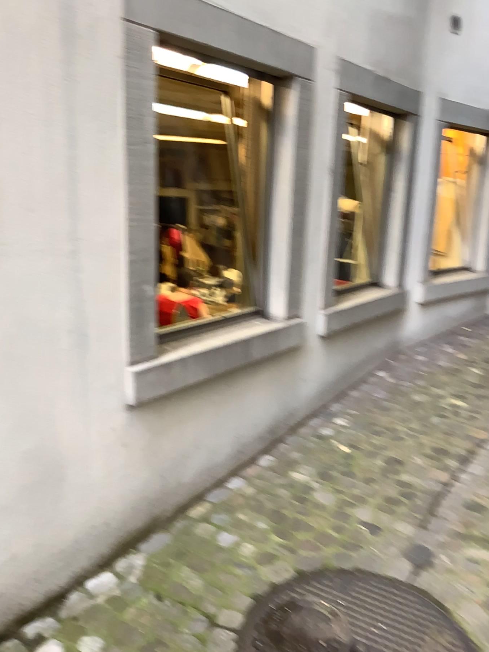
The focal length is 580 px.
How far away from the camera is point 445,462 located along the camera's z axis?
2861 millimetres

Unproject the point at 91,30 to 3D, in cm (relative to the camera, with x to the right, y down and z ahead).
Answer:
(-46, -88, 170)

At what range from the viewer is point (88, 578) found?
2056mm

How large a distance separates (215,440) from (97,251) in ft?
3.45

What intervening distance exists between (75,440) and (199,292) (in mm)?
2632

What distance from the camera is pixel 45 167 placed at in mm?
1662

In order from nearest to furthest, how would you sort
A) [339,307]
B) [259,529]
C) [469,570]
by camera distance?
[469,570] → [259,529] → [339,307]

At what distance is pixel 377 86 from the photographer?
3.12 m

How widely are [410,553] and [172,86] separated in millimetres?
2170

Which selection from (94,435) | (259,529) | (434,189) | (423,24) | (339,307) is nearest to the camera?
(94,435)

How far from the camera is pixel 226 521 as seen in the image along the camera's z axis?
7.92 ft

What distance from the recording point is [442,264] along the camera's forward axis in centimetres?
430

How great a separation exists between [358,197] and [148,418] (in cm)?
185

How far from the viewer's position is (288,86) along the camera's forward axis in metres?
2.74

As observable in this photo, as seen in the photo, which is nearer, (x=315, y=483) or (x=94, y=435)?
(x=94, y=435)

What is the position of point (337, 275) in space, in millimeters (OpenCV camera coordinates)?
(513, -278, 3184)

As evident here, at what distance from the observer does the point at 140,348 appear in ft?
6.81

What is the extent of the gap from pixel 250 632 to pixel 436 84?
11.3 ft

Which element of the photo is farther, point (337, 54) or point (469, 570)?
point (337, 54)

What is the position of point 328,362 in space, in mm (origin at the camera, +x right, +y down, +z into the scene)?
(472, 201, 3220)

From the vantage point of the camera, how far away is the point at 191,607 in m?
1.96

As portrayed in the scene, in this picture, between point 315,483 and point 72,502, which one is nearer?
point 72,502

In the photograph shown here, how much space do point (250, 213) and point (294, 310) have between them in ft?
1.94
